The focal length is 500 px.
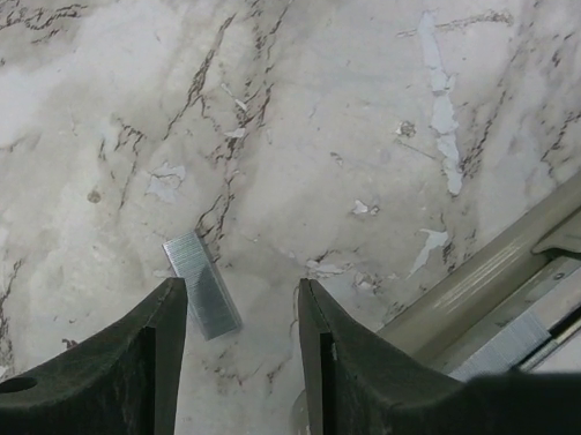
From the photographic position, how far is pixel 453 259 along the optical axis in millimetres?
175

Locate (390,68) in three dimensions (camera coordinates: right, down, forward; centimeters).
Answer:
(3.3, -5.0, 17.2)

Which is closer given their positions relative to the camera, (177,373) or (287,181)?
(177,373)

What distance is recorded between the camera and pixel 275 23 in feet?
0.558

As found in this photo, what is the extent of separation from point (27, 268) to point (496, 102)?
172 mm

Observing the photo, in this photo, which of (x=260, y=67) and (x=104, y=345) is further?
(x=260, y=67)

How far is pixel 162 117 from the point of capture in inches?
6.70

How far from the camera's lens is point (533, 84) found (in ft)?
0.568

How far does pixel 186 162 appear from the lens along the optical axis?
171 mm

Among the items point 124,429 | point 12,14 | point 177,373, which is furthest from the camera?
point 12,14

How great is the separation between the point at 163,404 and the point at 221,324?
60 millimetres

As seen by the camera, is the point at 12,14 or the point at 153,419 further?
the point at 12,14

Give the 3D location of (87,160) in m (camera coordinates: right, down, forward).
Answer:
(-0.071, -0.020, 0.170)

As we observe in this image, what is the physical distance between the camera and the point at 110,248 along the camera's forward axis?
0.172 m

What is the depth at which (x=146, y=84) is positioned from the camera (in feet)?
0.557

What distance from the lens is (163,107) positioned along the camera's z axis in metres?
0.170

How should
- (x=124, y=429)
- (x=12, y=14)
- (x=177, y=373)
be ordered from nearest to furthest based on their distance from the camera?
(x=124, y=429), (x=177, y=373), (x=12, y=14)

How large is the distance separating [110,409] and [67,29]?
0.143m

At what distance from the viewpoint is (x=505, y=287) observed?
163mm

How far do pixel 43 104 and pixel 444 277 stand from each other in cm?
15.1

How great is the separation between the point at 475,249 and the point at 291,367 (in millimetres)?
75

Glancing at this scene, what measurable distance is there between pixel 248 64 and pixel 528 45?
9.4 centimetres

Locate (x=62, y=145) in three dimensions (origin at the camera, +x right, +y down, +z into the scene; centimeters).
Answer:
(-7.9, -2.5, 17.0)
